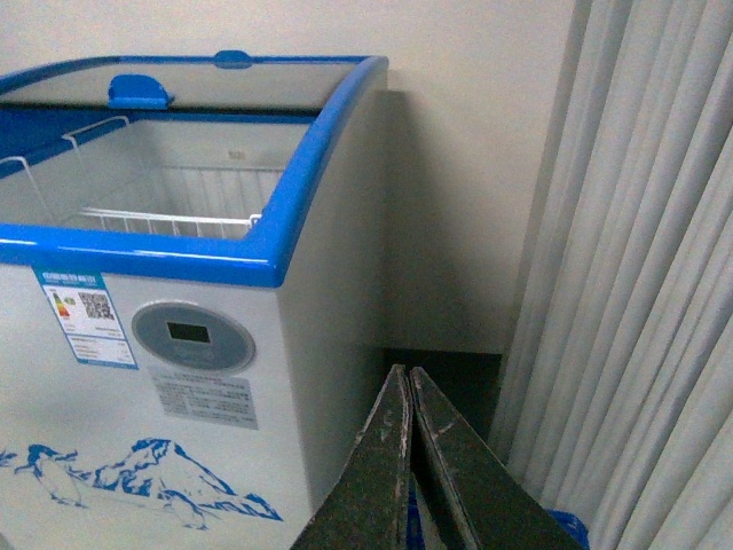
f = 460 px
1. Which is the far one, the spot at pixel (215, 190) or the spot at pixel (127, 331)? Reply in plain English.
The more distant is the spot at pixel (215, 190).
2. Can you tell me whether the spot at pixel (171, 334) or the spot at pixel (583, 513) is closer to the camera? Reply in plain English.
Going with the spot at pixel (171, 334).
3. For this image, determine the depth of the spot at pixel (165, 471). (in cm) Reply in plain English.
Depth: 51.8 cm.
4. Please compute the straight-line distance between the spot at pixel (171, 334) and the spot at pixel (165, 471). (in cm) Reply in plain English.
Best guess: 21.7 cm.
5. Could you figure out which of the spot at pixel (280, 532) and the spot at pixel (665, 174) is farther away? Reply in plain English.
That would be the spot at pixel (280, 532).
